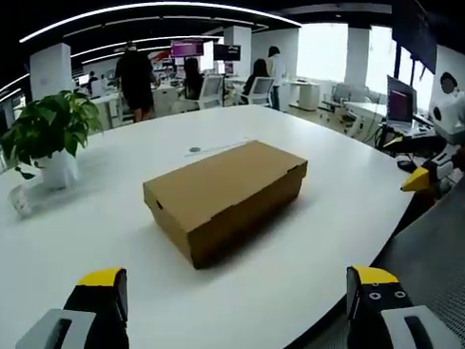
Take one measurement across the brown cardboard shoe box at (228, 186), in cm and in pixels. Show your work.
Physical size: about 17.1 cm
Opposite edges: (206, 157), (258, 226)
Size in the image = sqrt((258 - 206)^2 + (226 - 157)^2) = 86 px
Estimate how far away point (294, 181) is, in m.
0.41
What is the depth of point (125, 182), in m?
0.50
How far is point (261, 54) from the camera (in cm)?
609.2
